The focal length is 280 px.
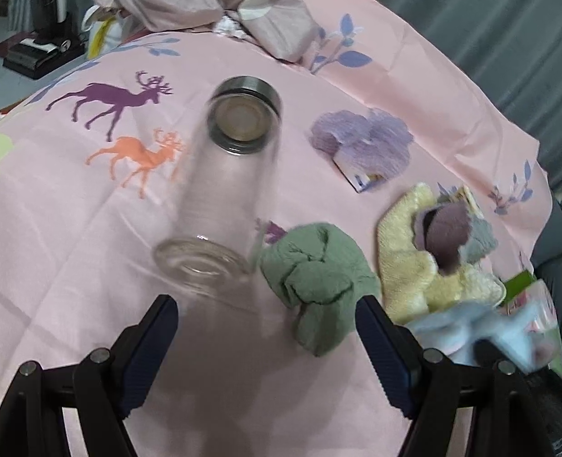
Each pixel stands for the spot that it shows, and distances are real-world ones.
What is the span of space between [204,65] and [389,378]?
35.0 centimetres

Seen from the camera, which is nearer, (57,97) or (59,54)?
(57,97)

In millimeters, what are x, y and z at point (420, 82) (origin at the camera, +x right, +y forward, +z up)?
(287, 459, 293)

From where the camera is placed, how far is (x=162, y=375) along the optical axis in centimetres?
12.1

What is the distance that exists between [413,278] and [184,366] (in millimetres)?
173

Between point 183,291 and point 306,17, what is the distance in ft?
1.471

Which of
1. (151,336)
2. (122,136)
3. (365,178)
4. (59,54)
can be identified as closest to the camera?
(151,336)

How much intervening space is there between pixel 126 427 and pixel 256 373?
3.15 inches

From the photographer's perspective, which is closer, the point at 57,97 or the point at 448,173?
the point at 57,97

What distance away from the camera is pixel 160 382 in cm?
11.8

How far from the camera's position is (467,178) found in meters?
0.551

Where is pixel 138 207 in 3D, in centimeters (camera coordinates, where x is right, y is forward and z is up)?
(-9.3, 16.6, 1.4)

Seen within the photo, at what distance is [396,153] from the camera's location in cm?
26.4

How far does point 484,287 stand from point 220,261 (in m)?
0.254

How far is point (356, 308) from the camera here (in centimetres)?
11.1

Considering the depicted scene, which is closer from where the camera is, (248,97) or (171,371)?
(171,371)

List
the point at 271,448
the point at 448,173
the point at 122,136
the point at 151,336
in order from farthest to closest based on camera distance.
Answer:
the point at 448,173, the point at 122,136, the point at 271,448, the point at 151,336

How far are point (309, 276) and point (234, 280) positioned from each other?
44 millimetres

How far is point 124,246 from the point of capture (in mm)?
147

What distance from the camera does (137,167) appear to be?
0.588 feet

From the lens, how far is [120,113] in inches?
7.55

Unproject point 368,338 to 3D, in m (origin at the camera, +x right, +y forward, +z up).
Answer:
(0.033, 0.096, -0.041)

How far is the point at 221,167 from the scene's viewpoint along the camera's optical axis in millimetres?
219
